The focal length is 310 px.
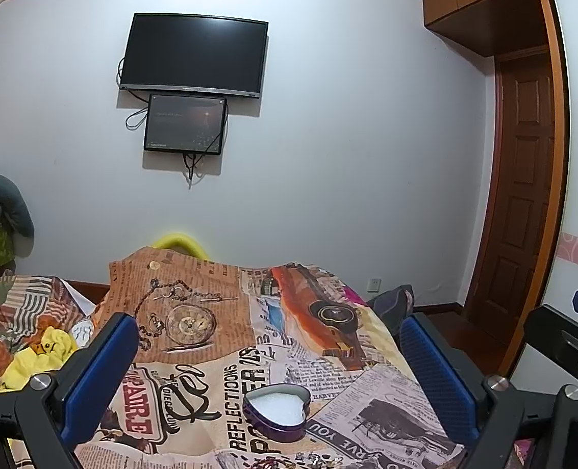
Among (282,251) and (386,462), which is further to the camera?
(282,251)

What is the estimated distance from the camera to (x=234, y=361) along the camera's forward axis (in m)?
0.544

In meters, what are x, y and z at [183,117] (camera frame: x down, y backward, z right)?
(-0.574, -1.401, -0.510)

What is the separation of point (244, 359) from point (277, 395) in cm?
14.1

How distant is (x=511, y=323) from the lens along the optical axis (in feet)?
5.473

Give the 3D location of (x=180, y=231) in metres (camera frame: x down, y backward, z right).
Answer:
(-0.016, -1.608, -0.579)

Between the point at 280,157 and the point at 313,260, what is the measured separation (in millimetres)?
628

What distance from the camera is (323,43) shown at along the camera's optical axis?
5.074 ft

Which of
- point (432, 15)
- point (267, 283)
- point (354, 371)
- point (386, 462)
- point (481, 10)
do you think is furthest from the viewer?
point (432, 15)

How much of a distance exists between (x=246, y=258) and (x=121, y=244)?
0.706 metres

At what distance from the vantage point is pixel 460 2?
1.263m

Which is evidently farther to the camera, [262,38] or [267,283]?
[262,38]

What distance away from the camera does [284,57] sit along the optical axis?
1.519m

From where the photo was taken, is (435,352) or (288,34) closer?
(435,352)

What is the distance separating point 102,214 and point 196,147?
2.091 feet

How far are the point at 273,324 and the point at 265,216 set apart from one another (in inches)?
37.74

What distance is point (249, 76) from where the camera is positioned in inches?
56.64

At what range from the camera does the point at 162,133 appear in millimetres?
1392

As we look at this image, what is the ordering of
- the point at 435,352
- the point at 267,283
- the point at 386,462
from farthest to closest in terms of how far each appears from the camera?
the point at 267,283
the point at 386,462
the point at 435,352

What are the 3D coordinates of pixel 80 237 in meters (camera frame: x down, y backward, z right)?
(0.022, -1.462, -1.151)

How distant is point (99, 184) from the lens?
4.698 feet

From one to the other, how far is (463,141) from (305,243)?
1.374 meters

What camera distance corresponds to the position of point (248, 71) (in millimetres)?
1430
